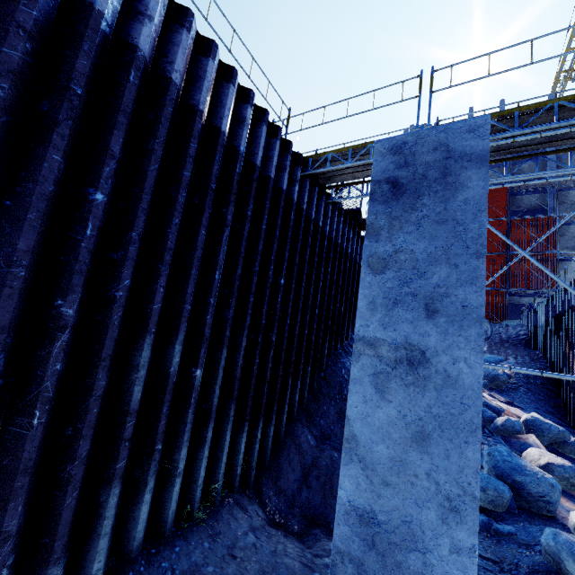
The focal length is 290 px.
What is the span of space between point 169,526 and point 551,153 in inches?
376

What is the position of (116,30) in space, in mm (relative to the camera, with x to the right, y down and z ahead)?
(-2086, -3137, 3504)

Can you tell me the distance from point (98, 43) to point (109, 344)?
3.43 m

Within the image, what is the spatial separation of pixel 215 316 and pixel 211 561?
11.4 feet

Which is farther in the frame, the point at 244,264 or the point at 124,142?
the point at 244,264

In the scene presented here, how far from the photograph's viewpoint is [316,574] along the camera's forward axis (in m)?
4.04

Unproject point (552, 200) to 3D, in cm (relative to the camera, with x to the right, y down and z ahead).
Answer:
(2905, -952, 3156)

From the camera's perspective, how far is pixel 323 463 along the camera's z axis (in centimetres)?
659

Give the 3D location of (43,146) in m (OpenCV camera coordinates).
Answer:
(-2.43, -1.40, 2.86)

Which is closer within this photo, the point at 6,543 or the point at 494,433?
the point at 6,543

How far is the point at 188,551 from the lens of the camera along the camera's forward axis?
4070 millimetres

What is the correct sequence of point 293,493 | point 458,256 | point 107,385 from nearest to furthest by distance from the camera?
point 458,256, point 107,385, point 293,493

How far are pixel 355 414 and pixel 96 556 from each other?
4.06 m

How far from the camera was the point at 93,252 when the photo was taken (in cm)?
329

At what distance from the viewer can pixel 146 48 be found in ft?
12.1

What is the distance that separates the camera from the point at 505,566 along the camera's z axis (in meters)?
4.44

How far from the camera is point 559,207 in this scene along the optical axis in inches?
1366

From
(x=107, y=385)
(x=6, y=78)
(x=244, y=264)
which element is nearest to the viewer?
(x=6, y=78)

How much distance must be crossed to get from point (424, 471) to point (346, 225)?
9261 millimetres

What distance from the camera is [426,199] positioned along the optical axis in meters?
1.59

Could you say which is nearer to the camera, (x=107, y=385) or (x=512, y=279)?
(x=107, y=385)

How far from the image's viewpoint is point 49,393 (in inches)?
116

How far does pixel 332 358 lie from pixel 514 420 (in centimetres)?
699
